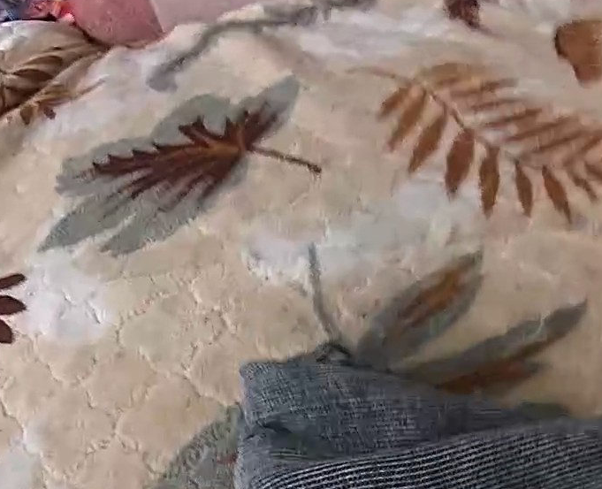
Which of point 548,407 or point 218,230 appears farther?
point 218,230

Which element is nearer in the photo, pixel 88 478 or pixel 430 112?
pixel 88 478

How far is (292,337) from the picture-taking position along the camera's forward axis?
0.663ft

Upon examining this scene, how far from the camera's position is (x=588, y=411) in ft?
0.548

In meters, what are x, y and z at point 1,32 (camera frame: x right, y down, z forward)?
(-0.291, -0.237, 0.465)

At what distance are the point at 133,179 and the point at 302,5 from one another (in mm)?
254

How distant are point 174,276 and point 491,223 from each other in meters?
0.141

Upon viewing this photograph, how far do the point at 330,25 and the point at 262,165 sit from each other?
19.1 centimetres

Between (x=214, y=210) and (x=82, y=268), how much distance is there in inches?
2.71

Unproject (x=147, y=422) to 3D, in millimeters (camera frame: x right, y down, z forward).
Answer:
(-56, 63, 183)

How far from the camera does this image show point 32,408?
19.4 cm

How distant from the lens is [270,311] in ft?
0.696

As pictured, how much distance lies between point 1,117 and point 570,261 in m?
0.410

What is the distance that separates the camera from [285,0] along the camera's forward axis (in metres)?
0.461

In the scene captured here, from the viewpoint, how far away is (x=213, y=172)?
283 millimetres

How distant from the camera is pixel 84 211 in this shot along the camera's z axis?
0.921 ft

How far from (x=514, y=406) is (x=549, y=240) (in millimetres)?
86

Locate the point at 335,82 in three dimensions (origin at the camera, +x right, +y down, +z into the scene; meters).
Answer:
(0.022, -0.103, 0.332)

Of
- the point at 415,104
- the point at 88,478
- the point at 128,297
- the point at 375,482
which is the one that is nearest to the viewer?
the point at 375,482

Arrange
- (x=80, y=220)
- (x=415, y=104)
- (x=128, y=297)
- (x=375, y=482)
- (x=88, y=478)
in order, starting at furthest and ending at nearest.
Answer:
(x=415, y=104), (x=80, y=220), (x=128, y=297), (x=88, y=478), (x=375, y=482)

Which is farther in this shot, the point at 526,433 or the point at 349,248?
the point at 349,248

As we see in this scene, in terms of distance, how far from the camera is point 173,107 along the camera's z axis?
0.345 metres

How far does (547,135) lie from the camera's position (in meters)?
0.271
